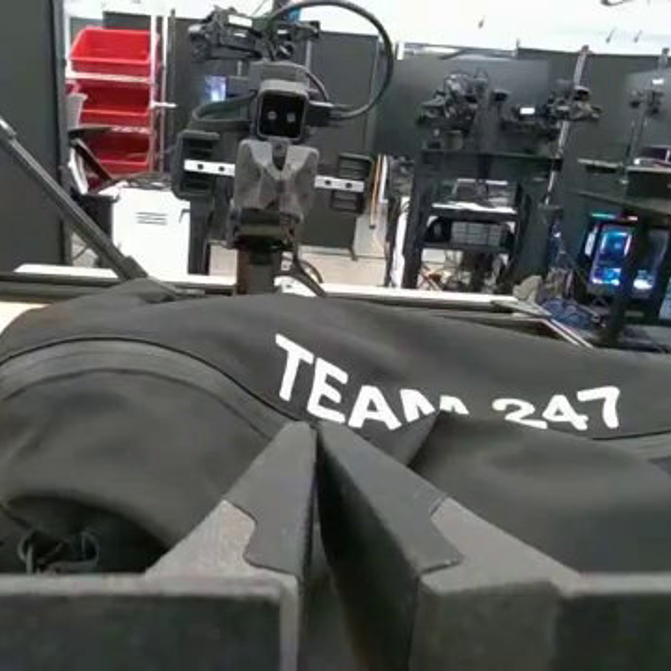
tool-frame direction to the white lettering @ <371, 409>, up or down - down
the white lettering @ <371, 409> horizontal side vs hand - right
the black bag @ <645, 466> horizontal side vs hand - right
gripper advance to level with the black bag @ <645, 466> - 14.0 cm
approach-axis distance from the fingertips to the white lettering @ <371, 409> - 20.6 cm
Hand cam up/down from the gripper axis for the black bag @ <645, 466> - down
